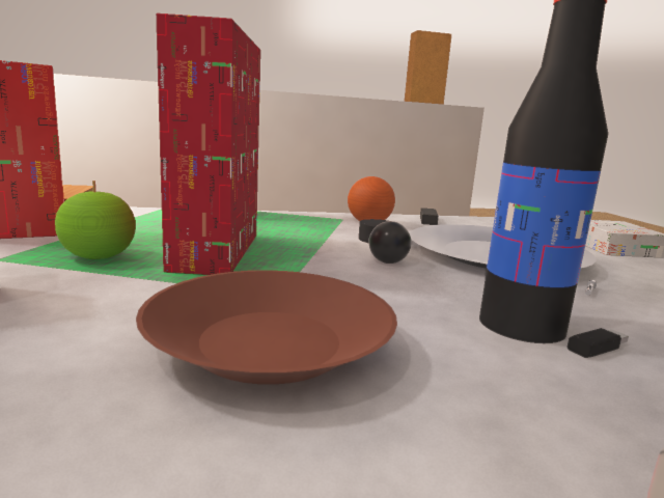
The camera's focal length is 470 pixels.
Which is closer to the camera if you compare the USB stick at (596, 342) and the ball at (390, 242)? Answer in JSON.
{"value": "USB stick"}
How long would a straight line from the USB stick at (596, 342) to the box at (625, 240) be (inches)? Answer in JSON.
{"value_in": 13.3}
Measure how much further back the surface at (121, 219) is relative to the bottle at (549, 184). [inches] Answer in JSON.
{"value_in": 4.9}
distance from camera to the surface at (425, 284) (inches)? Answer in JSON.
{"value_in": 16.5}
